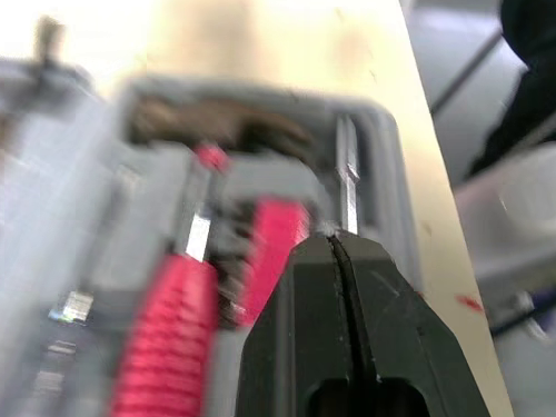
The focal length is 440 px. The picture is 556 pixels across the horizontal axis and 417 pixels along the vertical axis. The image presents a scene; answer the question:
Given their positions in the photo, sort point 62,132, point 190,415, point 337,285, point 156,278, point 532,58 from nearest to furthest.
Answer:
point 337,285 → point 190,415 → point 156,278 → point 62,132 → point 532,58

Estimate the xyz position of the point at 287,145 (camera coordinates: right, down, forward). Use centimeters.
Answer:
(0.4, -2.5, 17.1)

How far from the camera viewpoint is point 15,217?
0.139 meters

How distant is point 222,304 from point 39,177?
0.080 meters

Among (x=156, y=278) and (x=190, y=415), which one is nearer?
(x=190, y=415)

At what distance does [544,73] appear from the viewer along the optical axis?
0.748 m

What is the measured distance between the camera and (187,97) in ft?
0.590

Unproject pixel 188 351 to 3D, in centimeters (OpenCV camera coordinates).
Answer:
(-2.3, 3.7, 11.4)

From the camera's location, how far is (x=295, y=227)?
0.140 m

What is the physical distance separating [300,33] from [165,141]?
5.34 inches

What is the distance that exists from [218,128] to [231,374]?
0.095 m

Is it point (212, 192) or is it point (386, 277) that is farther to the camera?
point (212, 192)

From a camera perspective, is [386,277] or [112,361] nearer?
[386,277]

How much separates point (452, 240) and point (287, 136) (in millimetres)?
78

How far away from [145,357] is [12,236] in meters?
0.061

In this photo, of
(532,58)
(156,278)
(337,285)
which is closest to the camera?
(337,285)

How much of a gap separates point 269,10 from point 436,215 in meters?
0.179

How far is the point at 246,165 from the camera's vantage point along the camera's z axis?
0.162 metres

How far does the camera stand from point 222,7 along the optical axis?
0.277 m

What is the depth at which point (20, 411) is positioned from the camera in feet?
0.352

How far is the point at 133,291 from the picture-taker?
0.416ft

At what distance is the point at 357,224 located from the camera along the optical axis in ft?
0.505

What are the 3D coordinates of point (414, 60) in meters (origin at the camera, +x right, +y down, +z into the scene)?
(0.082, -0.089, 0.258)
